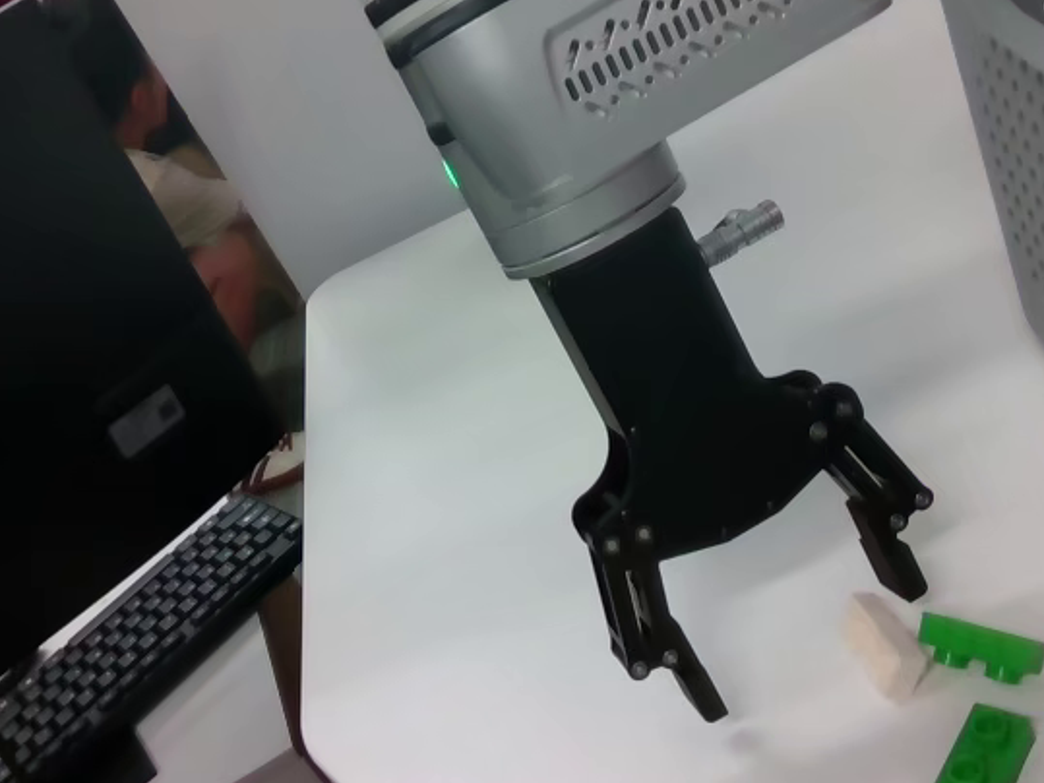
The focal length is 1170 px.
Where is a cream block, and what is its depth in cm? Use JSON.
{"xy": [890, 646], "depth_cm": 36.4}
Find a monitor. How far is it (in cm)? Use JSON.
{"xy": [22, 351], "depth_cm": 70.5}
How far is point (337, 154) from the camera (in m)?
0.77
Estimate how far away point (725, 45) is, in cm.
26.7
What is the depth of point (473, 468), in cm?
53.3
